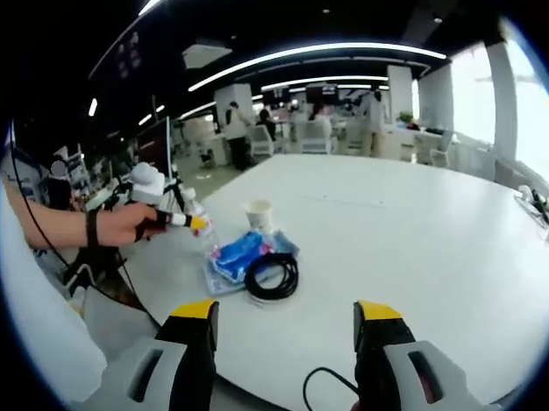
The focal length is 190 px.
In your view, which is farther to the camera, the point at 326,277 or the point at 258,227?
the point at 258,227

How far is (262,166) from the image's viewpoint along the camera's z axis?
1.082 m

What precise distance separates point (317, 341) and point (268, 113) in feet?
10.745

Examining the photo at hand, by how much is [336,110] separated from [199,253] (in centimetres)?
326.9

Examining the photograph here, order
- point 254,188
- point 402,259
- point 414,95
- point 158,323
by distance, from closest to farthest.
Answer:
point 158,323, point 402,259, point 254,188, point 414,95

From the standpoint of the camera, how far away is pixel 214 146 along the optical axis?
4.019 meters

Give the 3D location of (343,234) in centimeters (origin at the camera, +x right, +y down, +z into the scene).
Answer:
(17.6, 7.3, 44.7)

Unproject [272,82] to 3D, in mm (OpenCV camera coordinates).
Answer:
(-103, -3759, 4772)

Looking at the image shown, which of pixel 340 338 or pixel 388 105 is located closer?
pixel 340 338

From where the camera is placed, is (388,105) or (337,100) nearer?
(337,100)

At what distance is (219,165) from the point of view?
13.640 ft

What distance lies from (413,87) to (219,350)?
6.604 metres

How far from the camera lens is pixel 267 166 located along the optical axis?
108.3 centimetres

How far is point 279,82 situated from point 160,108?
148.16 inches

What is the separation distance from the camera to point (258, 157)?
321.2cm

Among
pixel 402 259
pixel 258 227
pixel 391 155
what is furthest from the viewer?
pixel 391 155

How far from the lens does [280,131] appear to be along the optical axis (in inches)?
138.85

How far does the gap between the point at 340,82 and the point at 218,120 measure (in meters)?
3.778

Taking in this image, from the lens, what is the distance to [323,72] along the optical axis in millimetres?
4271

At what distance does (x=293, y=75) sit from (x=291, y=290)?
19.182 ft

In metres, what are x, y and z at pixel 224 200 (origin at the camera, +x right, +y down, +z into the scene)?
(-0.204, -0.023, 0.746)

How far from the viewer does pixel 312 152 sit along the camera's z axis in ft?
9.070

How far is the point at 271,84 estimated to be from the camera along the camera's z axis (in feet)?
15.764
